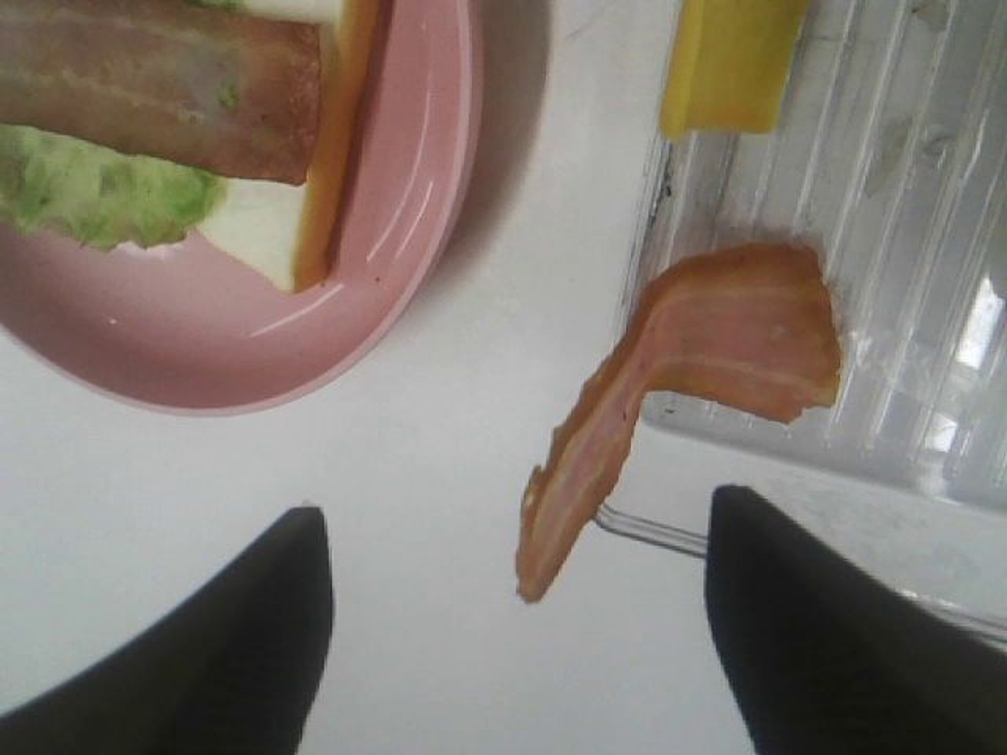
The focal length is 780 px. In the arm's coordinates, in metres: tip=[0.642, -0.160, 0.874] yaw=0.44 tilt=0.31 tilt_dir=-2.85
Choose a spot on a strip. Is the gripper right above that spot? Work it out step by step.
Strip: at (732, 329)
Where the gripper would land: (557, 455)
Gap right in the image: about 0.031 m
Gap up in the image: about 0.007 m
Image right, in the arm's axes = (cos(yaw), sin(yaw)) = (cos(0.44), sin(0.44)) = (0.905, 0.426)
Image up, in the arm's axes = (-sin(yaw), cos(yaw)) = (-0.426, 0.905)
Move = gap right * image right + gap up * image up = 0.031 * (0.905, 0.426) + 0.007 * (-0.426, 0.905) = (0.025, 0.020) m
Target = tip + move = (0.642, -0.160) + (0.025, 0.020) = (0.667, -0.140) m
Length of the move = sqrt(0.025^2 + 0.020^2) = 0.032 m
Lined up (within 0.02 m)? 0.032 >= 0.02, so no
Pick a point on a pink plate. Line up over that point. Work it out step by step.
Pink plate: at (173, 329)
Where the gripper would land: (557, 455)
Gap right in the image: about -0.149 m
Gap up in the image: about -0.012 m (measured parallel to the ground, though from here the point appears above the landing spot)
Image right, in the arm's axes = (cos(yaw), sin(yaw)) = (cos(0.44), sin(0.44)) = (0.905, 0.426)
Image up, in the arm's axes = (-sin(yaw), cos(yaw)) = (-0.426, 0.905)
Move = gap right * image right + gap up * image up = -0.149 * (0.905, 0.426) + (-0.012) * (-0.426, 0.905) = (-0.130, -0.074) m
Target = tip + move = (0.642, -0.160) + (-0.130, -0.074) = (0.512, -0.234) m
Length of the move = sqrt((-0.130)^2 + (-0.074)^2) = 0.150 m
Lined up before the move (within 0.02 m)? 0.150 >= 0.02, so no
